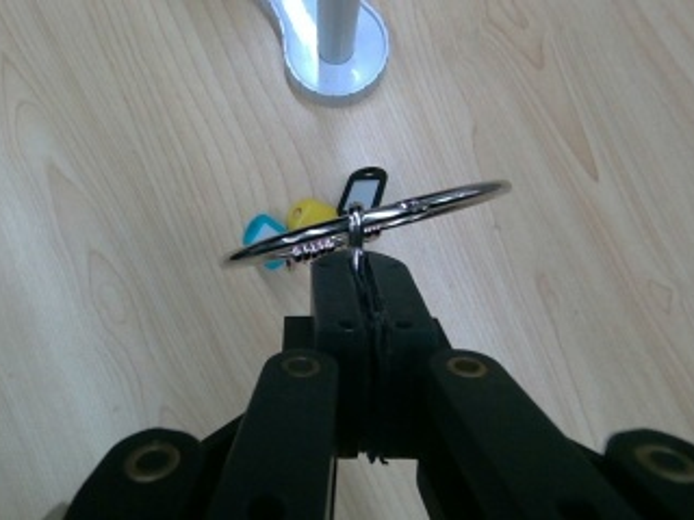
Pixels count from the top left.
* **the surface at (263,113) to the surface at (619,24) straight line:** 210 millimetres.
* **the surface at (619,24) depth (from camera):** 279 millimetres.
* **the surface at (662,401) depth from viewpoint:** 272 millimetres.
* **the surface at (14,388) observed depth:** 252 millimetres.
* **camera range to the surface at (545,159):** 274 millimetres.
